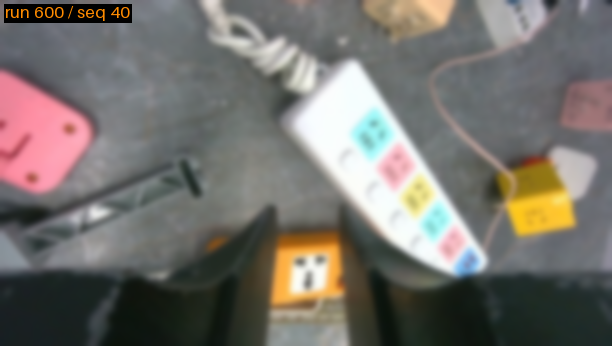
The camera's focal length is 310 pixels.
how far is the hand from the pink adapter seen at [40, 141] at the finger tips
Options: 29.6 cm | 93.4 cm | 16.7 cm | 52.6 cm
16.7 cm
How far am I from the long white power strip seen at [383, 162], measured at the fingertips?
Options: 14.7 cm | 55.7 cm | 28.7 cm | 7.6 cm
14.7 cm
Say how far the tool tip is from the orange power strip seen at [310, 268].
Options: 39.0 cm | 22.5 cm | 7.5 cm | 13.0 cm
13.0 cm
